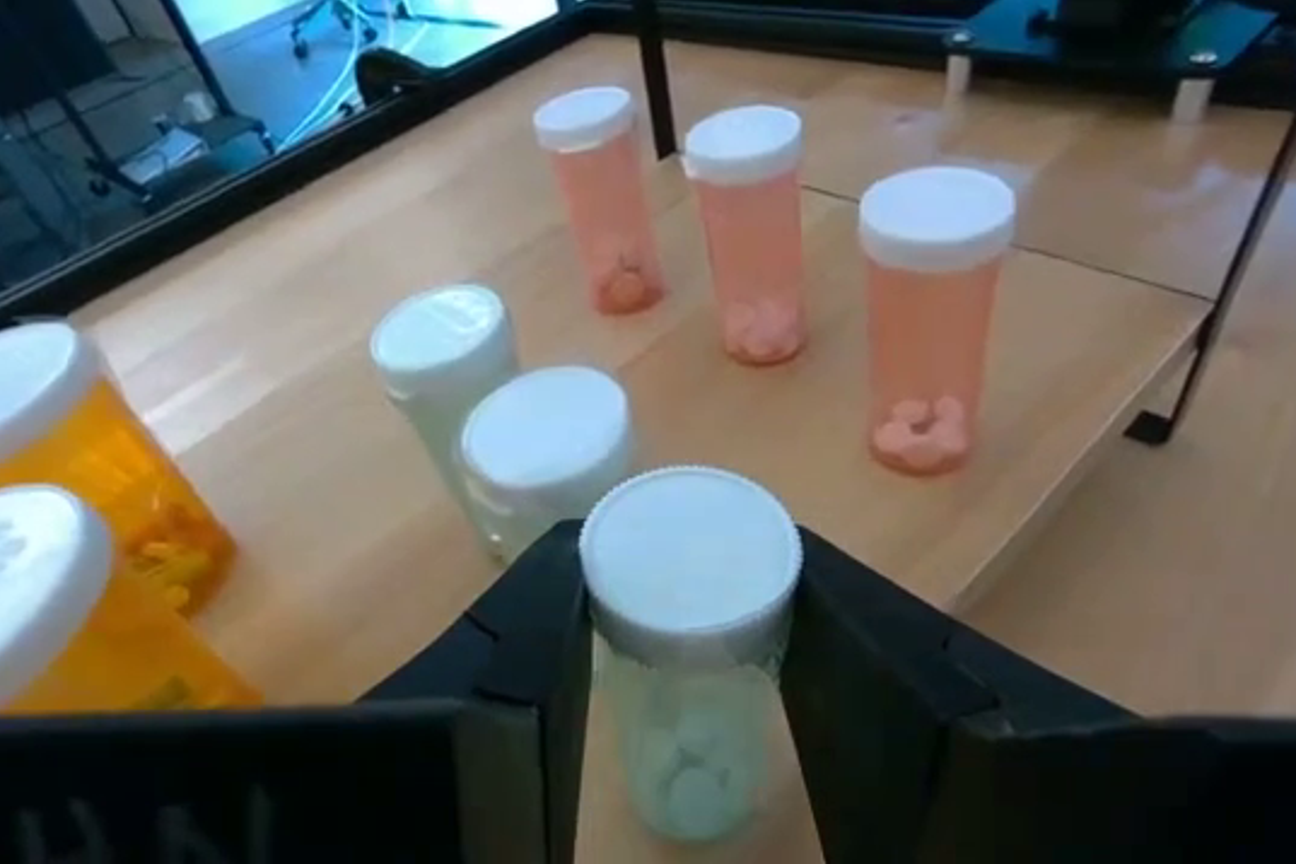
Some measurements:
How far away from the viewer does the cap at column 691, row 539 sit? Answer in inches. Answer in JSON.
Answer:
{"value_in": 3.6}
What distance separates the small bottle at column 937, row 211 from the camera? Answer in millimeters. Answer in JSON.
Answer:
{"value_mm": 138}
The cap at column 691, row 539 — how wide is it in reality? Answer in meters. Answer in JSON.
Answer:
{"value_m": 0.025}
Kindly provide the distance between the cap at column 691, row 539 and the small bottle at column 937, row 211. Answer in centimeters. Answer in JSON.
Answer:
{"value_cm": 8.4}
